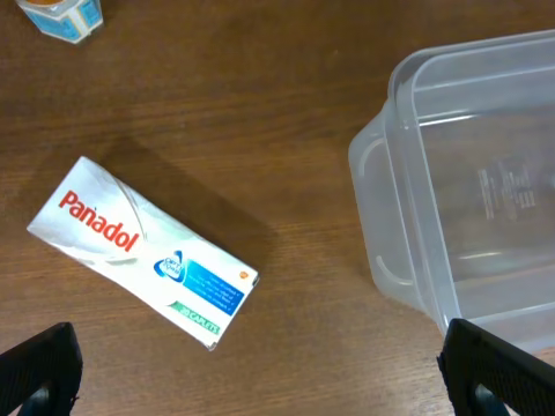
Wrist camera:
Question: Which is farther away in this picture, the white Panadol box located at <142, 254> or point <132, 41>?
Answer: Point <132, 41> is more distant.

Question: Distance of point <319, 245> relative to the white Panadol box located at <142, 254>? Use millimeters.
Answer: I'd say 111 millimeters.

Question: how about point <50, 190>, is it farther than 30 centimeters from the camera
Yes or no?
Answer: no

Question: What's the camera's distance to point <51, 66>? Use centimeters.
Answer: Depth: 23.4 centimeters.

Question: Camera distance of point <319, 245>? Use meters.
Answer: 0.247 meters from the camera.

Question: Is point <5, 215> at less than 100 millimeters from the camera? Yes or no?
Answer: no

